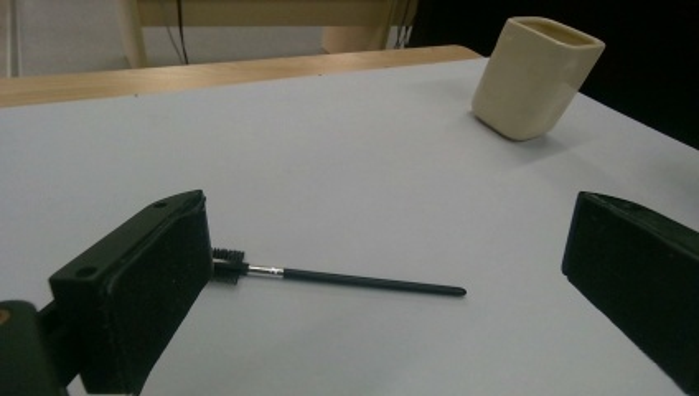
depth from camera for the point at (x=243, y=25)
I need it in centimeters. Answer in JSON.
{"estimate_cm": 151.7}
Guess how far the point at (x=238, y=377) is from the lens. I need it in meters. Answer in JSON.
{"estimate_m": 0.169}
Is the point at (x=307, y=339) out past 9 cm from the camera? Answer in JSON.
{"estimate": true}
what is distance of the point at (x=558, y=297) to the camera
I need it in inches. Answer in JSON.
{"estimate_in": 9.5}
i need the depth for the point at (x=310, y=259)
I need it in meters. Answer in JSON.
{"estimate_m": 0.228}
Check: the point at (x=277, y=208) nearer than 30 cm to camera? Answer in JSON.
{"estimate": true}
